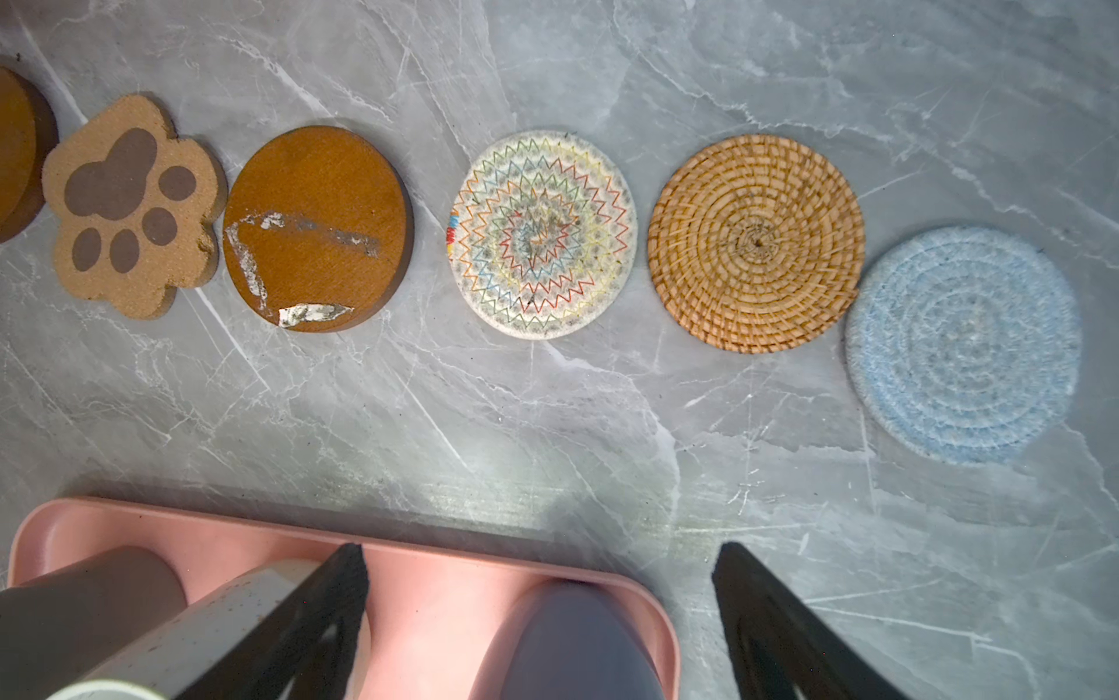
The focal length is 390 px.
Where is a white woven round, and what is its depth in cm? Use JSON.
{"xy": [544, 234], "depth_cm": 21.2}
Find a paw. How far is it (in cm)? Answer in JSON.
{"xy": [129, 206], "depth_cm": 23.7}
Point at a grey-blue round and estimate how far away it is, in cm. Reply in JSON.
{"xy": [964, 345], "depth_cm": 19.0}
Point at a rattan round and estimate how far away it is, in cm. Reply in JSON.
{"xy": [756, 243], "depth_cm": 20.4}
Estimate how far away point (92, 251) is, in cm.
23.8
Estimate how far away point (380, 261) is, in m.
0.21
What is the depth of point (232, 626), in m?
0.16
